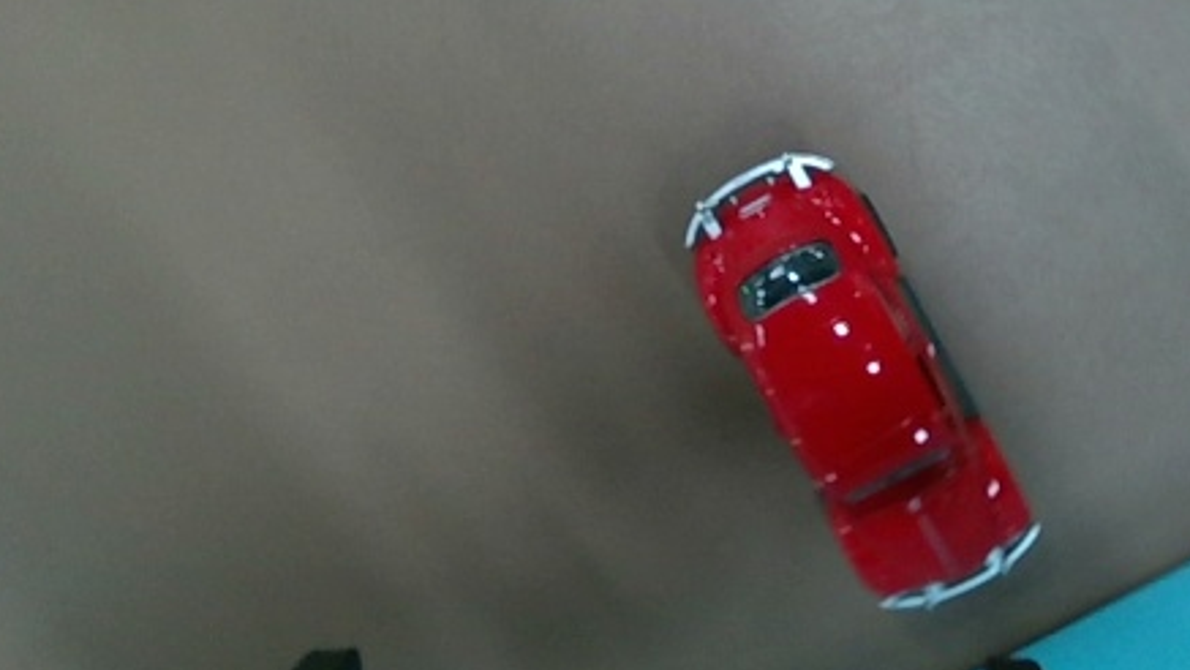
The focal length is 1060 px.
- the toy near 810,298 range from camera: 234 mm
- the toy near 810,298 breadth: 42 mm
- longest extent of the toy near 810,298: 115 mm
